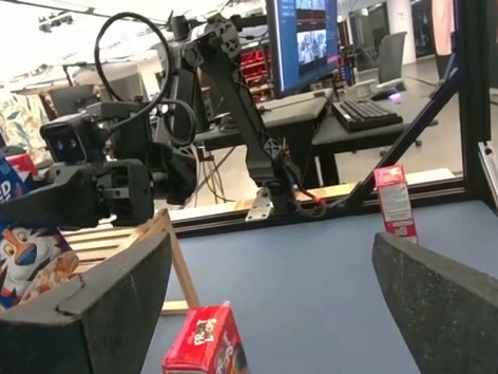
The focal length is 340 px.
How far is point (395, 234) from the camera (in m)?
0.517
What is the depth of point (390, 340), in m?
0.387
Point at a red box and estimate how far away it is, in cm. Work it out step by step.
Location: (390, 178)
Edge pixels: (381, 208), (409, 203)
Apparent span = √((409 − 381)² + (208 − 203)²) = 28 px
Actual span ≈ 3.9 cm
Depth = focal length × actual span ÷ apparent span = 340 × 3.9 ÷ 28 = 47.4 cm
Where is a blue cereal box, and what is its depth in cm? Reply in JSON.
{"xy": [5, 261], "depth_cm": 25.5}
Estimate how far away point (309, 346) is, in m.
0.408
